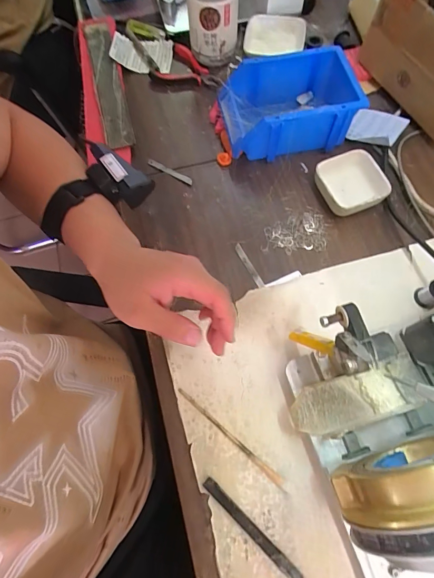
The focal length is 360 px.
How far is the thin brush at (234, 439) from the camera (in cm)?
39.7
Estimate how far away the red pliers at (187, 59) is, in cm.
58.7
